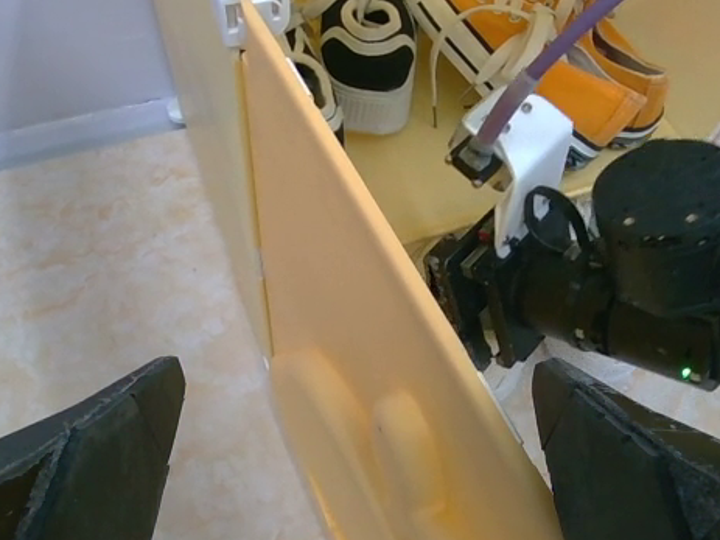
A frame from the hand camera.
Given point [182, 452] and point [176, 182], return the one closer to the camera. point [182, 452]
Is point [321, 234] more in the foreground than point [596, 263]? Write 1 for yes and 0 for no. 1
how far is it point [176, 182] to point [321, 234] 0.458 m
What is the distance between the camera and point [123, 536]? 0.114 m
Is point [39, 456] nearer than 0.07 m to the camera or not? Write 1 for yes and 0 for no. 0
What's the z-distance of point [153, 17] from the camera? 0.592 m
